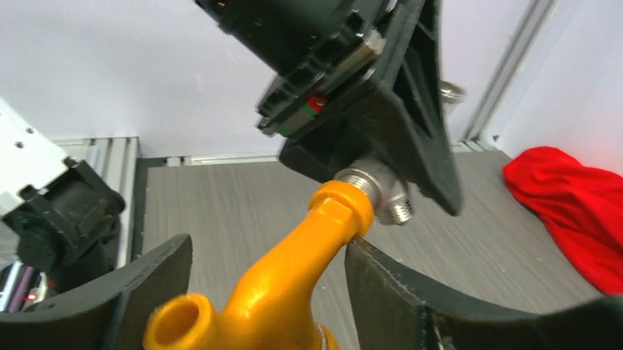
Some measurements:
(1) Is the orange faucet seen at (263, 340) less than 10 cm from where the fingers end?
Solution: yes
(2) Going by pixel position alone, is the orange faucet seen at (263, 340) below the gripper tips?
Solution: yes
